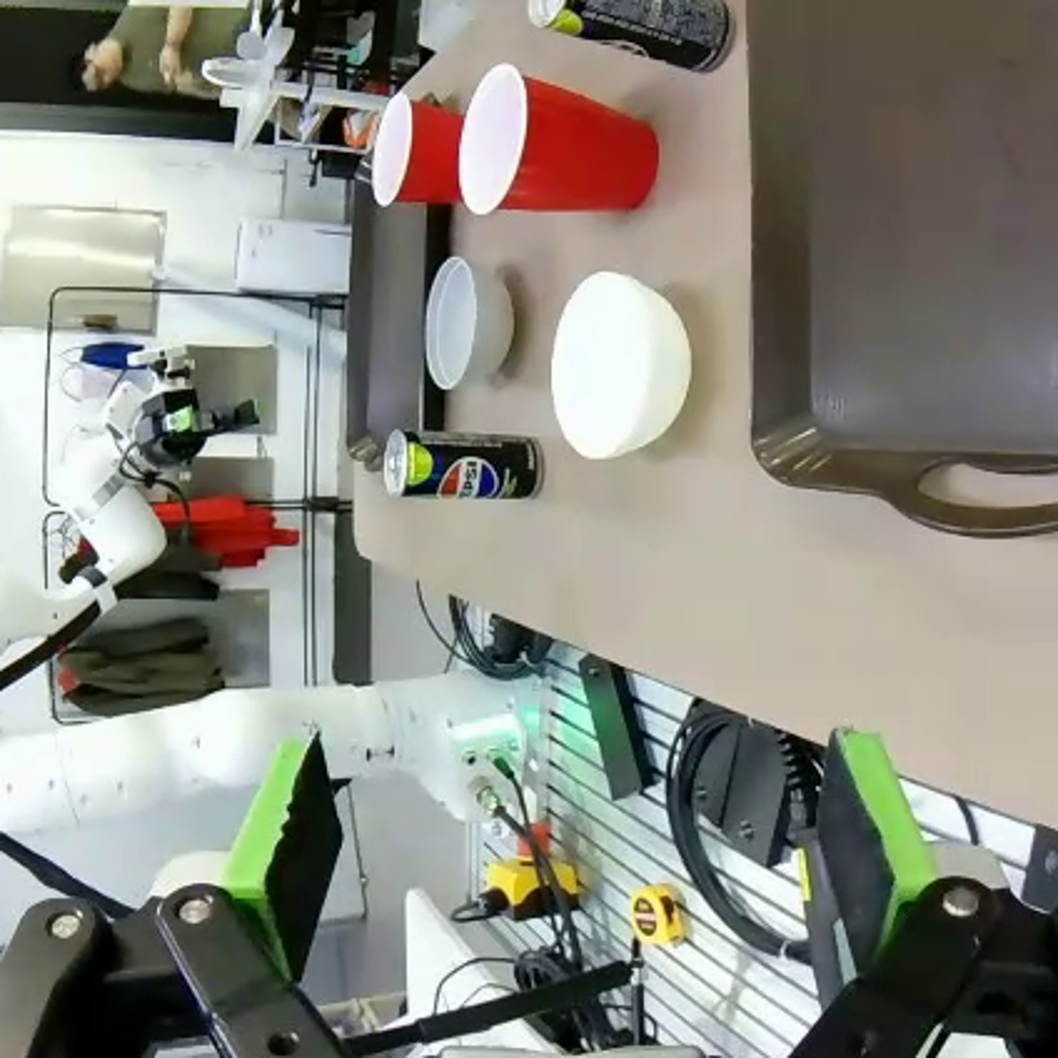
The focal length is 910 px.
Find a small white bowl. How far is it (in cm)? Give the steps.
Pixel: (470, 305)
Endpoints: (469, 263), (469, 380)
Size in the image = 380 - 263 = 117 px
Actual size ≈ 9.7 cm
Distance = focal length * actual size / size in the image = 910 * 9.7 / 117 = 75.4 cm
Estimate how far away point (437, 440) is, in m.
0.669
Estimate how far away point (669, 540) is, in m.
0.561
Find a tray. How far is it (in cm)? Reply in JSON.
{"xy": [1036, 235], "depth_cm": 32.4}
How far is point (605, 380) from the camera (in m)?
0.549
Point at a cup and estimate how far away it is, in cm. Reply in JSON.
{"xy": [542, 148], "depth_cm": 51.2}
